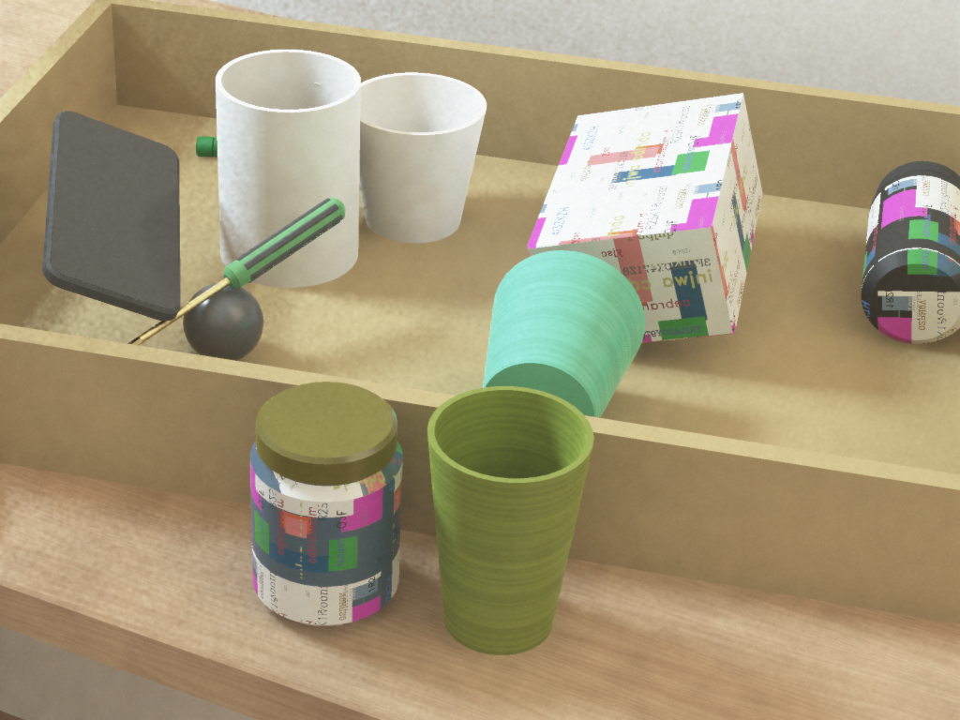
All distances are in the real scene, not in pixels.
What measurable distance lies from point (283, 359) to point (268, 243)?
0.212 feet

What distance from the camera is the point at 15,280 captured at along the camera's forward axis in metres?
1.14

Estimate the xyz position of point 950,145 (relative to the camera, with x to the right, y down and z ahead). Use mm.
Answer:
(286, -130, 1226)

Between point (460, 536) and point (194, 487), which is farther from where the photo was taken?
point (194, 487)

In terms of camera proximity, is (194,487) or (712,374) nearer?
(194,487)

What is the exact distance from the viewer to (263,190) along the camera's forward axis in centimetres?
111.7

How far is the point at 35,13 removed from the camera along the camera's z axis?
1457 millimetres

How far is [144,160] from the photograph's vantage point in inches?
44.17

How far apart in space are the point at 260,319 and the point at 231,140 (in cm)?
11.1

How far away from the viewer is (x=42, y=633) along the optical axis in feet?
3.06

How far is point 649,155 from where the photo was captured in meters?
1.14

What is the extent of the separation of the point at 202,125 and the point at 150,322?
0.792 feet

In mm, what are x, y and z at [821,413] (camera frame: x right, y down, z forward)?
(181, 29, 1067)

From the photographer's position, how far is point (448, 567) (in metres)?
0.88

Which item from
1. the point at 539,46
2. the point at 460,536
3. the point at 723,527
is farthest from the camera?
the point at 539,46

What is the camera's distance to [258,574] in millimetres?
910

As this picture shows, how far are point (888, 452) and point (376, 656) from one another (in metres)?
0.31

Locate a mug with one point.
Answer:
[288, 157]
